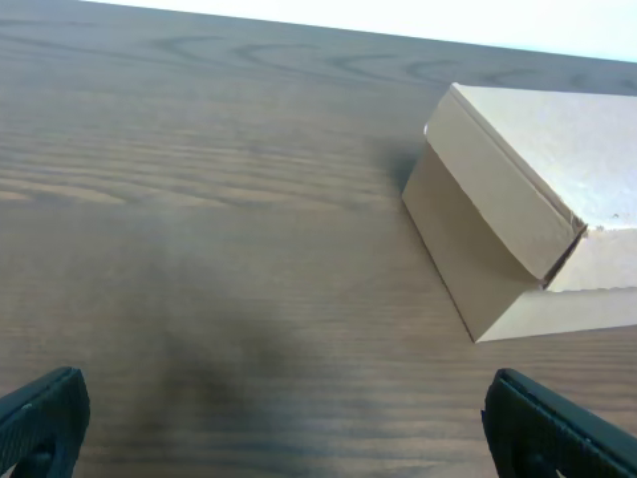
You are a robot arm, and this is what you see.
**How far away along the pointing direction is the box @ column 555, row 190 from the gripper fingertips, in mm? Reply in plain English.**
The box @ column 555, row 190 is 122 mm ahead.

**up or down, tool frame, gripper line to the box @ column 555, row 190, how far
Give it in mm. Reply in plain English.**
Go 4 mm up.

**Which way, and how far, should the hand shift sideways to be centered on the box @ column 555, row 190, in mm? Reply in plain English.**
129 mm to the right.

